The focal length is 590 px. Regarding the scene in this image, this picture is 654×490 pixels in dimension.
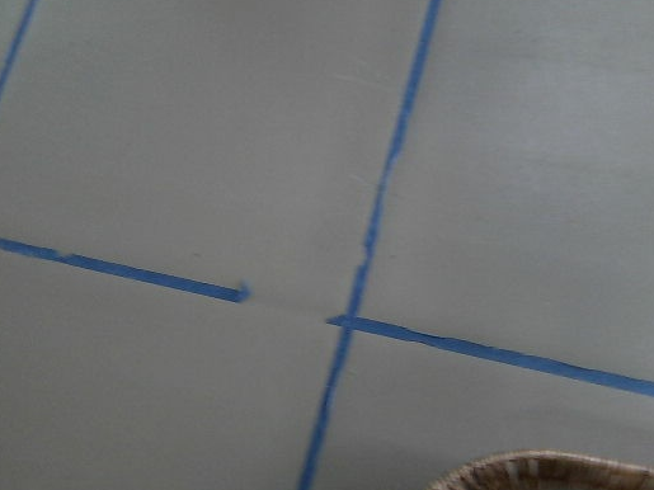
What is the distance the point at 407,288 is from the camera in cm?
45.5

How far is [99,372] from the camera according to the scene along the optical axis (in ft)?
1.622

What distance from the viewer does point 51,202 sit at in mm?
547

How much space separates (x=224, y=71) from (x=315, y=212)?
0.537 ft

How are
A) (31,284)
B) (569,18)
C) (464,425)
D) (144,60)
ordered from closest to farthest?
1. (464,425)
2. (569,18)
3. (31,284)
4. (144,60)

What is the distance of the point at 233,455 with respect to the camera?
45.2cm

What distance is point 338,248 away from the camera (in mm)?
476

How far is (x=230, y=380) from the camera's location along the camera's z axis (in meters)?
0.468

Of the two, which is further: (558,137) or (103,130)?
(103,130)

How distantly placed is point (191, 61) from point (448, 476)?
16.50 inches

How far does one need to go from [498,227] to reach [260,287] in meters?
0.196

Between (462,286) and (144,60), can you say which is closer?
(462,286)

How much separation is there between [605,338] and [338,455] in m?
0.213

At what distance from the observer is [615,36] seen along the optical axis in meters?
0.469

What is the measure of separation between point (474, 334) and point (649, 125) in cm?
21.3

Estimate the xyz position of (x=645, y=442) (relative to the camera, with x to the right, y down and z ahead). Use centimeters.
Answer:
(22.0, 13.6, 39.0)

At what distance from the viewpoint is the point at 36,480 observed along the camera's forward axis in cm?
48.2

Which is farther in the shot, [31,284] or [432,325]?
[31,284]

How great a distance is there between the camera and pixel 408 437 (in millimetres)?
426

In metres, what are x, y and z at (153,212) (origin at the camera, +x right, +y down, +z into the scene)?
(-0.151, -0.028, 0.522)

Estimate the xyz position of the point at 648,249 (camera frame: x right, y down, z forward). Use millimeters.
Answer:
(238, 3, 422)

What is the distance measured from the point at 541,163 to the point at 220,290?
27.8cm

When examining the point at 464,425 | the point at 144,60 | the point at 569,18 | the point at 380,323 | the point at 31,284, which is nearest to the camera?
the point at 464,425
